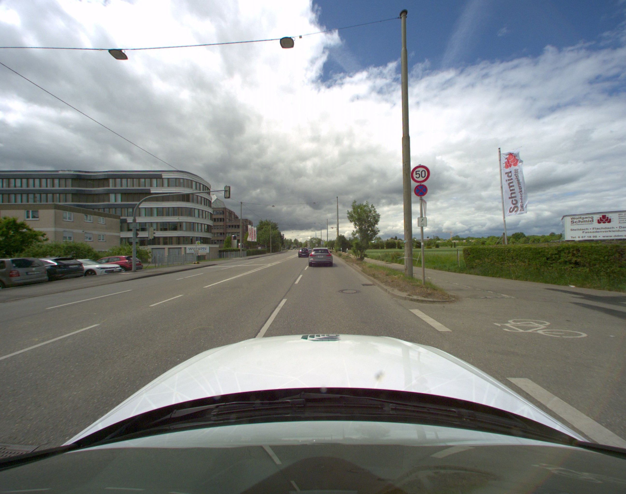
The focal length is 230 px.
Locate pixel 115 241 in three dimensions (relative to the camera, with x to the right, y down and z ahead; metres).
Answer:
(-36.21, -0.69, 41.98)

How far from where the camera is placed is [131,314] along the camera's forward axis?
551 centimetres

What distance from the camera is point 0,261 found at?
10.9 meters

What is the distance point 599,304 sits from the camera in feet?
21.2

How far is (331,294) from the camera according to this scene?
25.1ft

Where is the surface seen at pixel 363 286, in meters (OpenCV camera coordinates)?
(1.78, 1.54, 8.97)

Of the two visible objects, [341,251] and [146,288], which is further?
[341,251]

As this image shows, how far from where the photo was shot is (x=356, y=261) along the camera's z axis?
19.3m

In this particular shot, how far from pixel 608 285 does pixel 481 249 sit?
21.2ft

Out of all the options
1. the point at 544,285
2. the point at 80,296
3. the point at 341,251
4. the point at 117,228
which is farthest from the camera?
the point at 117,228

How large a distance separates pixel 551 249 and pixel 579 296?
4.16 meters

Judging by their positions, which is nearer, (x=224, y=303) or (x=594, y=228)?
(x=224, y=303)

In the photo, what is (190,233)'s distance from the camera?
186 ft

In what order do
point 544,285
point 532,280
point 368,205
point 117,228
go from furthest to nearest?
point 117,228, point 368,205, point 532,280, point 544,285

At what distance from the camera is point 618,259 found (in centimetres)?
863

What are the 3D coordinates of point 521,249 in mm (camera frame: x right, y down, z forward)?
(10706, 206, 12278)

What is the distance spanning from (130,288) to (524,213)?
21.3 metres

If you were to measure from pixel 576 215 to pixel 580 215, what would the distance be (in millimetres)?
114

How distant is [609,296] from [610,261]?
2.32 m

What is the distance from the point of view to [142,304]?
6.80m

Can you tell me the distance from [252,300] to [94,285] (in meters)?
10.7

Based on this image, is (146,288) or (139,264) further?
(139,264)

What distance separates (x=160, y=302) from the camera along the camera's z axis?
22.3 ft
